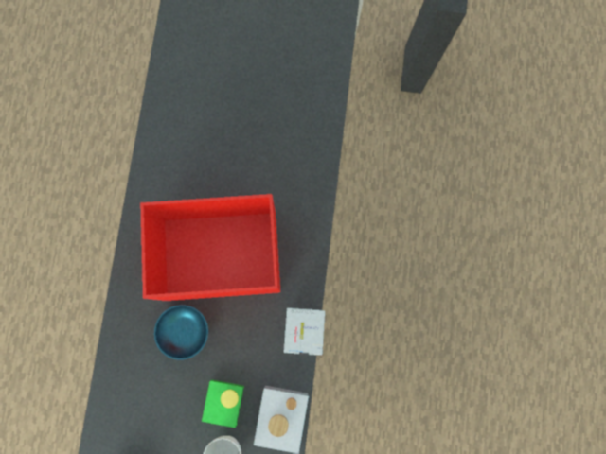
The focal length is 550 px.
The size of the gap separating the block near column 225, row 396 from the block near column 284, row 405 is 4.8 cm.
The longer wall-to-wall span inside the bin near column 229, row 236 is 25.8 cm.
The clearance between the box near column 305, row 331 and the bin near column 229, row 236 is 4.4 cm.
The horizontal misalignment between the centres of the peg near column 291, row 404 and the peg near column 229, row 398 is 13.9 cm.
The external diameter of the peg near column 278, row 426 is 4.4 cm.
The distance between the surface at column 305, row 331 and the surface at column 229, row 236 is 37.4 cm.
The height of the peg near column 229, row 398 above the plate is 0.7 cm.
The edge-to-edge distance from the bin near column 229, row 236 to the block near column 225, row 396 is 18.8 cm.
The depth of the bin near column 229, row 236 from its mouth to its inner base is 19.0 cm.
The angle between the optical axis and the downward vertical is 9°.
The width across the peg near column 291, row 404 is 2.4 cm.
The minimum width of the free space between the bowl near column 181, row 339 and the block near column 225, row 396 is 6.6 cm.
